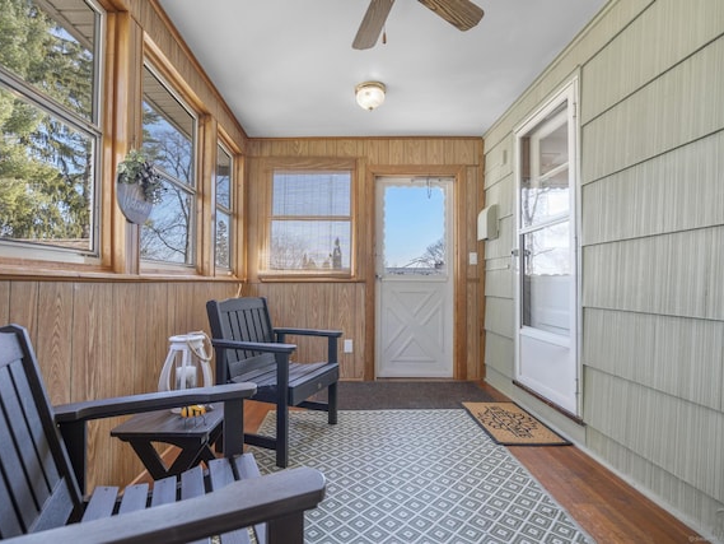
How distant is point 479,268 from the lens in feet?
12.3

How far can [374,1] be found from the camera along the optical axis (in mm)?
1677

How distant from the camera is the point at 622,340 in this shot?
189 centimetres

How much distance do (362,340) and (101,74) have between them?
2.89m

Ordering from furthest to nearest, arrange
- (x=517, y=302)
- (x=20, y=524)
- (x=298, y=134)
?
1. (x=298, y=134)
2. (x=517, y=302)
3. (x=20, y=524)

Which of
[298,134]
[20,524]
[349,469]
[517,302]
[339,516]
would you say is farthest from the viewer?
[298,134]

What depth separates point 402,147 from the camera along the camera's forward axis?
12.4 ft

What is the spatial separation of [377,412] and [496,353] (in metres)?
1.30

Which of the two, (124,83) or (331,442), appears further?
(331,442)

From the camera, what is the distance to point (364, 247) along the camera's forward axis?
3.74 metres

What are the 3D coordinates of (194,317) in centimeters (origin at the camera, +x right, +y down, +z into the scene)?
(-115, 31, 248)

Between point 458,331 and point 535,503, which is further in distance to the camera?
point 458,331

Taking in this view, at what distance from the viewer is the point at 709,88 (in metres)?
1.47

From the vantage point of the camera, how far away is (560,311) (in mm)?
2489

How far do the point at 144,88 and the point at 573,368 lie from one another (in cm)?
297

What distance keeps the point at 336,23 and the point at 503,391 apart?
306cm

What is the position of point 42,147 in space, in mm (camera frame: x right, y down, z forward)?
(-1185, -462, 1319)

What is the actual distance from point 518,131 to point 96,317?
3.14m

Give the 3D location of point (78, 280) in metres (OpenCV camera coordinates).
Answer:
(-1.11, 0.03, 1.40)

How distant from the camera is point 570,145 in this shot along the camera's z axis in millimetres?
2334

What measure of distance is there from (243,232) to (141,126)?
185 cm

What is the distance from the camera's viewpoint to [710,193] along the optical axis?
4.79 ft

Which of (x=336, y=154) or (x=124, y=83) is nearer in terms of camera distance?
(x=124, y=83)
